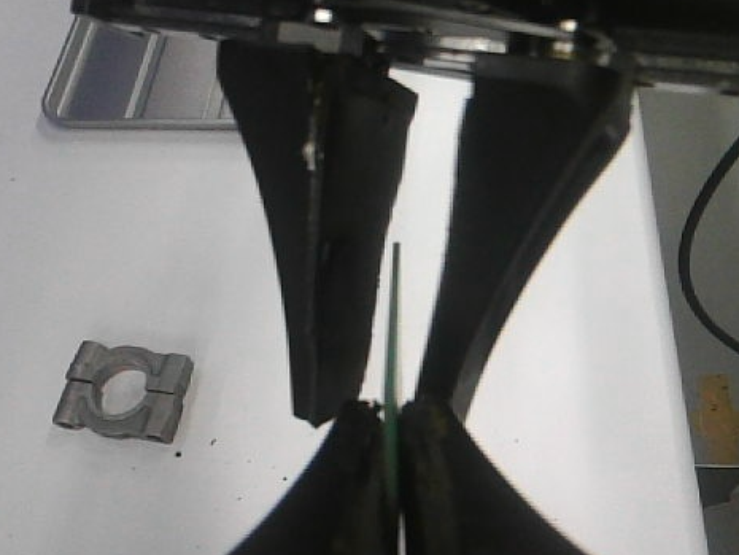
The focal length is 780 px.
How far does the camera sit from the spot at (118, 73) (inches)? The depth is 18in.
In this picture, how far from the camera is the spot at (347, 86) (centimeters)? Roughly 14cm.
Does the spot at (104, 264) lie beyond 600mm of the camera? no
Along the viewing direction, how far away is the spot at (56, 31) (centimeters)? 49cm or so.
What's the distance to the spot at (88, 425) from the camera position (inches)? About 13in from the camera.
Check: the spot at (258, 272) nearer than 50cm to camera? yes
